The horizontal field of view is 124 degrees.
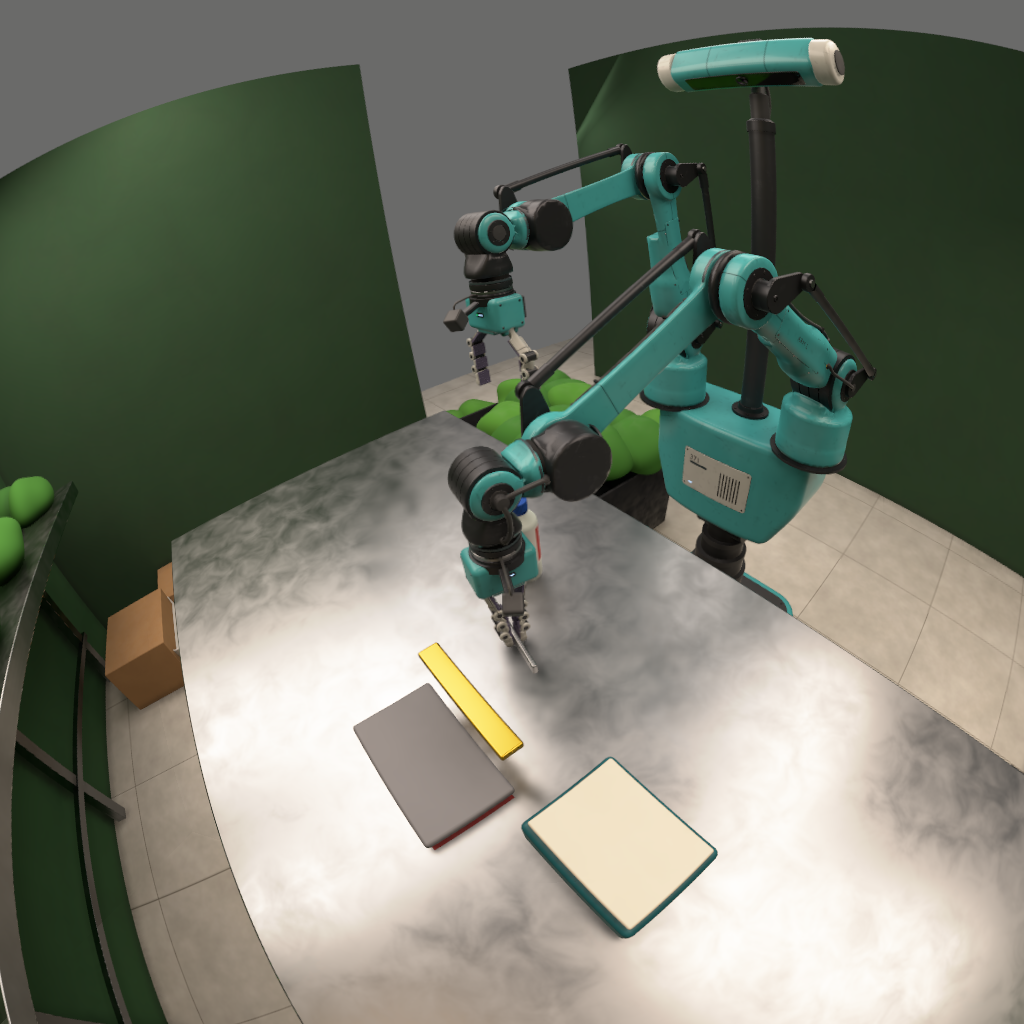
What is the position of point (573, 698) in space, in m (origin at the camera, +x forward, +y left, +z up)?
(0.583, -0.080, -0.244)

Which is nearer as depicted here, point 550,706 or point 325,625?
point 550,706

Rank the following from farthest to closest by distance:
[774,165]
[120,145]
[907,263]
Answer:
[907,263] → [120,145] → [774,165]

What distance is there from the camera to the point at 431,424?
1.277 meters

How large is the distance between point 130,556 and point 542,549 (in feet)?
7.459

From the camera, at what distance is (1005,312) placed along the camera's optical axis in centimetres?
108.8

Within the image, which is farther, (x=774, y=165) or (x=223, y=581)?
(x=223, y=581)

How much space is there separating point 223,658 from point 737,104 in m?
3.020

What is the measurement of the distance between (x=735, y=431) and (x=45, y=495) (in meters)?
2.186

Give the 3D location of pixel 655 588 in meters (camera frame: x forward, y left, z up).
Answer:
(0.716, -0.226, -0.121)

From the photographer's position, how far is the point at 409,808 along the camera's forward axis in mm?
464

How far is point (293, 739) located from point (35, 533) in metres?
1.451

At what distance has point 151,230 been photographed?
1.340m

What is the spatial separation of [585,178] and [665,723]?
10.935 feet

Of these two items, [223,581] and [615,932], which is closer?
[615,932]

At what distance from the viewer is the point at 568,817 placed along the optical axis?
404 mm

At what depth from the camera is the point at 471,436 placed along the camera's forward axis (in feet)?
3.902

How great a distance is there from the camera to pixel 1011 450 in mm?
1296

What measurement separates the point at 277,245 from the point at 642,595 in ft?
6.935

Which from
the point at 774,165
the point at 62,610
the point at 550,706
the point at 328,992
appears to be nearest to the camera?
the point at 328,992

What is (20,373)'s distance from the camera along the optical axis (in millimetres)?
1187

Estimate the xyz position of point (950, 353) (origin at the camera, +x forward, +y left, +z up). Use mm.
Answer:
(1417, -2011, 727)

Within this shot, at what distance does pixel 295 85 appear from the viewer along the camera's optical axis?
1356 millimetres
